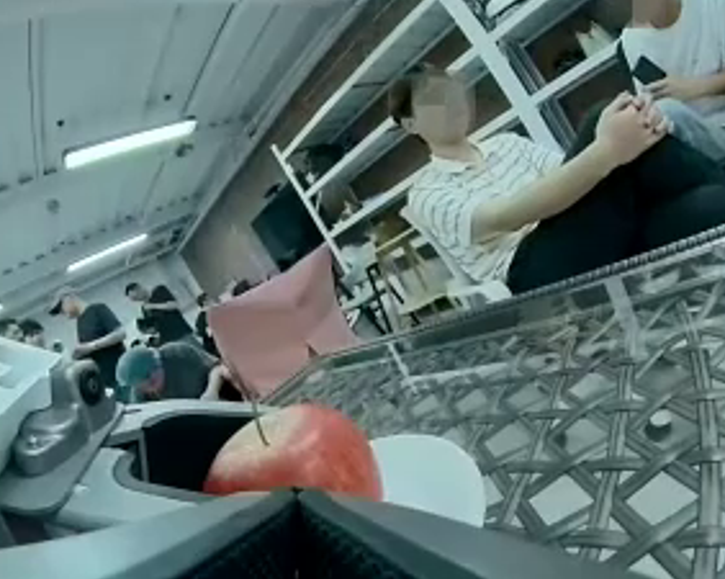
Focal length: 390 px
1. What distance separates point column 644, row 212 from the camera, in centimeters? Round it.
70 centimeters
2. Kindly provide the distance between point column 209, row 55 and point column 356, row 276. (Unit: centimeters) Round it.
217 centimeters
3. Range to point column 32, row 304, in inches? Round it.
150 inches
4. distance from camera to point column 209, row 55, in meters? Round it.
2.70 meters
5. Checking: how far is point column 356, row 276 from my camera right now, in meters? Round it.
3.14 meters
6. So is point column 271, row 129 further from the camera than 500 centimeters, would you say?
no
